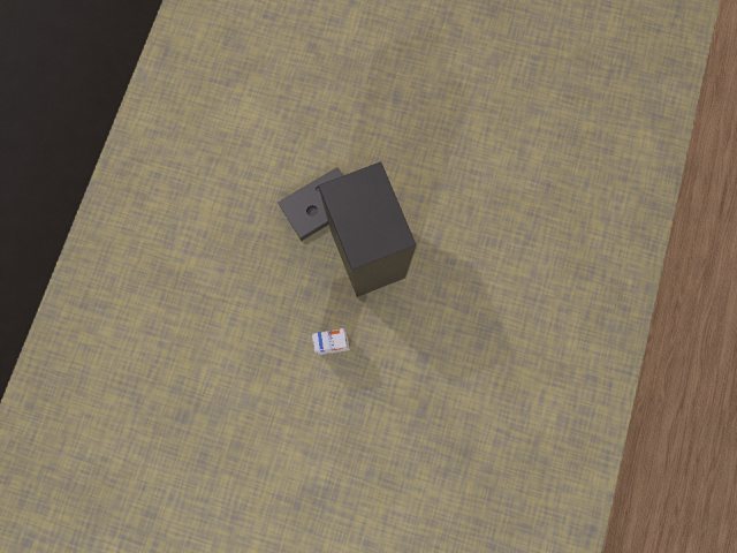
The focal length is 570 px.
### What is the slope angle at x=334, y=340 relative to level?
0 degrees

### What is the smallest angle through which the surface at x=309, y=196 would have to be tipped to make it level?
1 degree

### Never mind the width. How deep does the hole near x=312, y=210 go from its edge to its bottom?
8 mm

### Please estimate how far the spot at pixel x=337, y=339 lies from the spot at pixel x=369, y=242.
141 mm

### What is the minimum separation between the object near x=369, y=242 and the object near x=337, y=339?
48 mm

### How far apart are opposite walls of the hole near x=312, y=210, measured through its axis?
15 mm

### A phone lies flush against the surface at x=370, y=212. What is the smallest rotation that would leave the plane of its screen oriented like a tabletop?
0 degrees

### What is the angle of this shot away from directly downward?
10 degrees

